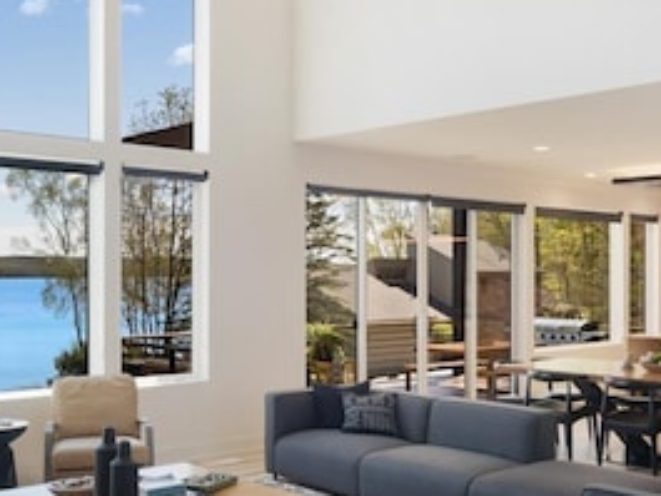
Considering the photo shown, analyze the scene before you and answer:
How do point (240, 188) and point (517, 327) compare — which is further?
point (517, 327)

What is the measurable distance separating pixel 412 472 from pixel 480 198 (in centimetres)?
488

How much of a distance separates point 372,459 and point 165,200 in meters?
2.98

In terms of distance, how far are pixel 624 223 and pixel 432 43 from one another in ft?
18.6

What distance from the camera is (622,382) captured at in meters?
6.85

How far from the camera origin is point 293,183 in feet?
26.4

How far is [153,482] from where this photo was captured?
4.34 meters

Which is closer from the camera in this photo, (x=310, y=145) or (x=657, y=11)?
(x=657, y=11)

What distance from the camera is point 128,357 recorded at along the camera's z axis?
7060 mm

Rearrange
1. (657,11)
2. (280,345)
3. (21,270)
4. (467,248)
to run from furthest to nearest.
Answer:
(467,248) > (280,345) > (21,270) > (657,11)

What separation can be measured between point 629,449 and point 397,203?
10.8ft

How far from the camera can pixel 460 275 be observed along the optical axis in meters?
9.62

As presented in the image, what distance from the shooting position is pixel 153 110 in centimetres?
733

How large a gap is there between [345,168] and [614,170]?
11.8ft

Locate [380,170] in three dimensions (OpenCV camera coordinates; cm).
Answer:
(47, -74, 871)

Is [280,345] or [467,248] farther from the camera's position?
[467,248]

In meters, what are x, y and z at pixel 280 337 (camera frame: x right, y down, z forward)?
(-0.46, 0.81, 7.99)

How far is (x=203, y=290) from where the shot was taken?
7.46 m

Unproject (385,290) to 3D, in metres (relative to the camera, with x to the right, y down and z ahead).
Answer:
(0.54, 0.43, 8.92)

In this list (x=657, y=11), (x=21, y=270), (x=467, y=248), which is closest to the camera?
(x=657, y=11)

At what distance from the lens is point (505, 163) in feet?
31.3

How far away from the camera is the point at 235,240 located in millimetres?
7637

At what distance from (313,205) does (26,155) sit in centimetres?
289
